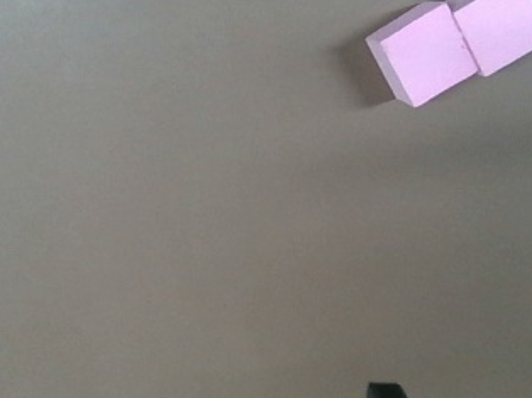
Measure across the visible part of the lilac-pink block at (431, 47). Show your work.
Actual size ≈ 6.7 cm
Opposite edges: (385, 74), (460, 31)
Apparent size = √((460 − 385)² + (74 − 31)²) = 86 px
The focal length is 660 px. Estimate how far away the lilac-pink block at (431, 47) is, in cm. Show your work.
Depth = focal length × actual size ÷ apparent size = 660 × 6.7 ÷ 86 = 51.4 cm
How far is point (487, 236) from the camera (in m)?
0.630
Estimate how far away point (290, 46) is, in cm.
58.7
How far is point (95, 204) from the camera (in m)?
0.624
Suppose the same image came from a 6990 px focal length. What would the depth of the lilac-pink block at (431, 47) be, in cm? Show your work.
Depth = focal length × actual size ÷ apparent size = 6990 × 6.7 ÷ 86 = 544.6 cm
